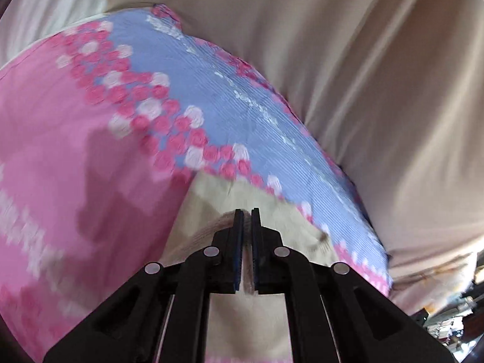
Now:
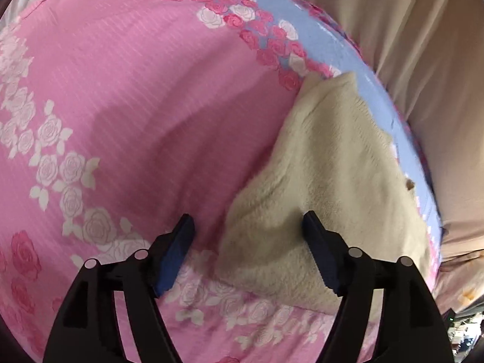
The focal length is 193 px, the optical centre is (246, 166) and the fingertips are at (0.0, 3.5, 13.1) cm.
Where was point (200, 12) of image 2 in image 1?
[110, 121]
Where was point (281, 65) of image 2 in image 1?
[175, 165]
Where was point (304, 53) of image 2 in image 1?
[205, 140]
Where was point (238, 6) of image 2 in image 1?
[147, 102]
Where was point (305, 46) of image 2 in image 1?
[209, 130]
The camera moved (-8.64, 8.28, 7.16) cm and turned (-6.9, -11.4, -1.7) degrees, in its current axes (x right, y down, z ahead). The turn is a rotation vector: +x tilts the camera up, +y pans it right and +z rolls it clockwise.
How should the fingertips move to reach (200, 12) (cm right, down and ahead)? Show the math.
Same point in image 1: (110, 121)
Lens distortion: too large to triangulate
Depth ≈ 16.3 cm
Right of the camera ≈ -5.3 cm
Down from the camera ≈ -17.5 cm
Offset = (right, down, depth) - fingertips = (-5.3, -17.5, 16.3) - (0.0, 3.5, 13.1) = (-5.3, -21.0, 3.2) cm
Would the fingertips close on that exact spot? no
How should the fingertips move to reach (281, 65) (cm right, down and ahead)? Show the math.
Same point in image 1: (175, 165)
Lens distortion: too large to triangulate
Depth ≈ 20.0 cm
Right of the camera ≈ 4.0 cm
Down from the camera ≈ -11.6 cm
Offset = (right, down, depth) - fingertips = (4.0, -11.6, 20.0) - (0.0, 3.5, 13.1) = (4.0, -15.1, 6.9) cm
Would the fingertips close on that exact spot? no
